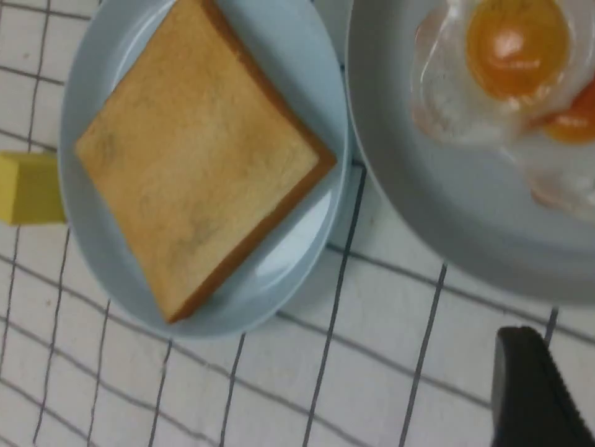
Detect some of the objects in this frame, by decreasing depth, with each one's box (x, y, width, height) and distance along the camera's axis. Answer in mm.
toast slice: [76, 0, 260, 323]; 285 mm
light blue plate: [58, 0, 292, 336]; 280 mm

